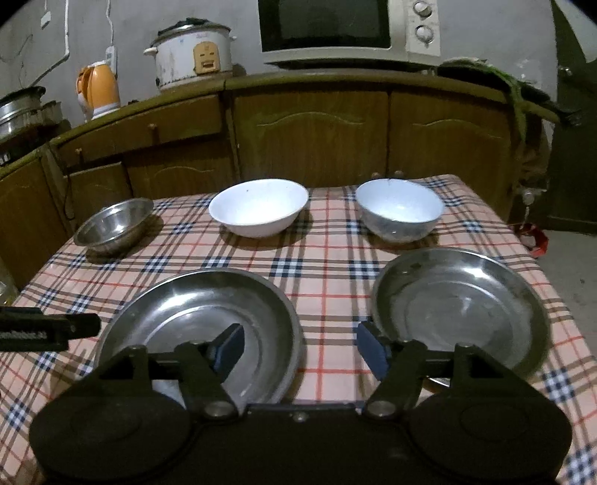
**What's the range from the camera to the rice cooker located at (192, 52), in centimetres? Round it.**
62 centimetres

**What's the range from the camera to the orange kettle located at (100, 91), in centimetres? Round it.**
66 centimetres

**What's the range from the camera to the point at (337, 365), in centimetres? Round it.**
24 centimetres

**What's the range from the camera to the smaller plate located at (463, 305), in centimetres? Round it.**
28 centimetres

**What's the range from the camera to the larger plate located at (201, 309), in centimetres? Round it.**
30 centimetres

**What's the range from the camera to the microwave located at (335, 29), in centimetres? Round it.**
50 centimetres

